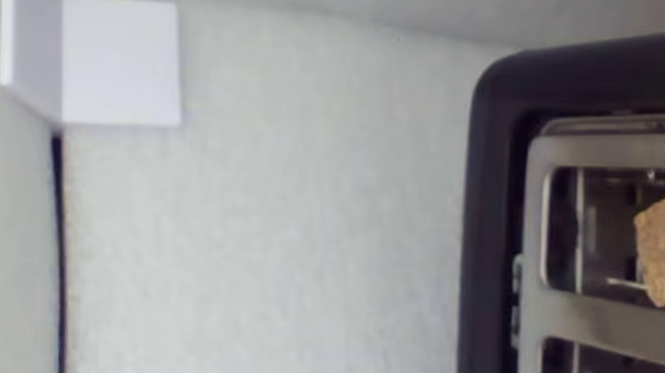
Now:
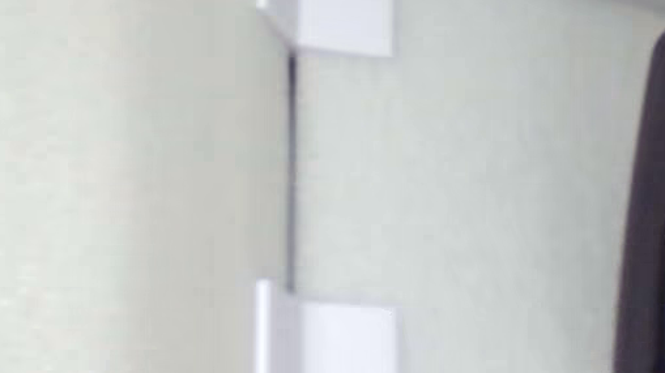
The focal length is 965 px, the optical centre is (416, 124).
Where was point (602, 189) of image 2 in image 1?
[435, 249]
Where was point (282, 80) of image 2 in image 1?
[44, 167]
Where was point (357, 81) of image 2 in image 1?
[142, 157]
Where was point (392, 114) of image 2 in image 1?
[186, 189]
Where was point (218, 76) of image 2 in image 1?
out of view
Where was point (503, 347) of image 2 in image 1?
out of view
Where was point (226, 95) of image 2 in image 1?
out of view
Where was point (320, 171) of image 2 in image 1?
[99, 268]
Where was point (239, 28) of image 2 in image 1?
out of view
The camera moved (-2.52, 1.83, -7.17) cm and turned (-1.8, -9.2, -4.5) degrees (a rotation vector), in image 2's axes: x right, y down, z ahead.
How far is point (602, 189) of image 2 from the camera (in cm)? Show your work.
Match in image 1: (435, 249)
Lens distortion: small
Corrected for the turn = (435, 249) rotated by (1.8, 9.2, 4.5) degrees = (582, 227)
Parallax in y = 227 − 189 = 38 px
Pixels from centre = 227 − 124 = 103 px
Depth = (focal length × move down − pixels from centre × move ahead) / parallax = (965 × 1.83 − 103 × (-7.17)) / 38 = (1765.95 − (-738.51)) / 38 = 2504.46 / 38 = 65.9 cm
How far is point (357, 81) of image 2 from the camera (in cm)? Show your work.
Match in image 1: (142, 157)
Lens distortion: small
Corrected for the turn = (142, 157) rotated by (1.8, 9.2, 4.5) degrees = (303, 111)
Parallax in x = 303 − 357 = -54 px
Pixels from centre = 303 − 416 = -113 px
Depth = (focal length × move right − pixels from centre × move ahead) / parallax = (965 × (-2.52) − (-113) × (-7.17)) / (-54) = (-2431.8 − 810.21) / (-54) = -3242.01 / (-54) = 60.0 cm
